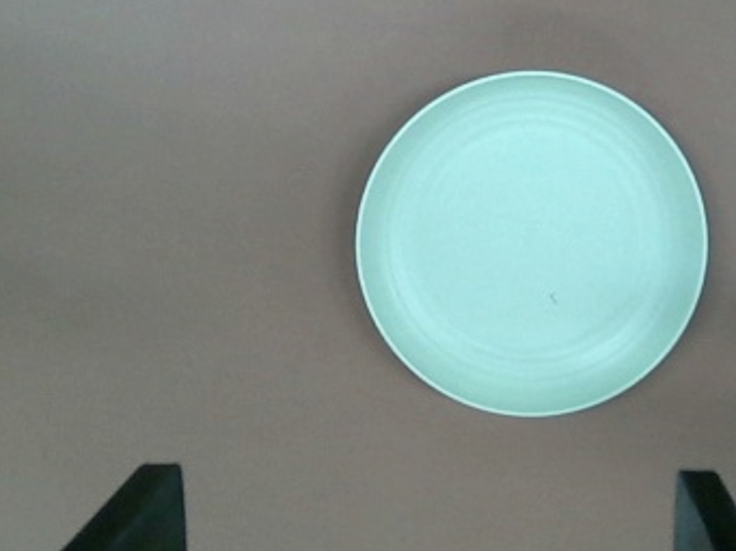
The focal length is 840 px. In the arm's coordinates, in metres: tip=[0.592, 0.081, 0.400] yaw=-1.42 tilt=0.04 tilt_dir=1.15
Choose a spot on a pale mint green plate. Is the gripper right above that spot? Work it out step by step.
Pale mint green plate: pixel (534, 232)
Going straight down, the gripper lands at: (491, 217)
Offset right in the image ≈ 0.028 m
Offset up in the image ≈ -0.009 m
Image right, in the arm's axes = (cos(yaw), sin(yaw)) = (cos(-1.42), sin(-1.42)) = (0.150, -0.989)
Image up, in the arm's axes = (-sin(yaw), cos(yaw)) = (0.989, 0.150)
Move = offset right * image right + offset up * image up = 0.028 * (0.150, -0.989) + (-0.009) * (0.989, 0.150) = (-0.005, -0.029) m
New position = tip + move = (0.592, 0.081) + (-0.005, -0.029) = (0.587, 0.052) m
Length of the move = sqrt((-0.005)^2 + (-0.029)^2) = 0.029 m
Lined up (within 0.02 m)? 0.029 >= 0.02, so no
